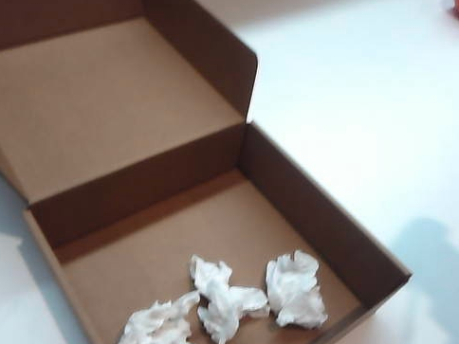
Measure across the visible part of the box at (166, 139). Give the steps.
Actual span ~ 21.1 cm
Edge pixels: (33, 234), (253, 78)
Span in the image = sqrt((253 - 33)**2 + (234 - 78)**2) = 270 px
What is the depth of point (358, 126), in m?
0.486
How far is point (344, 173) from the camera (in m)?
0.439
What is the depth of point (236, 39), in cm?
35.8
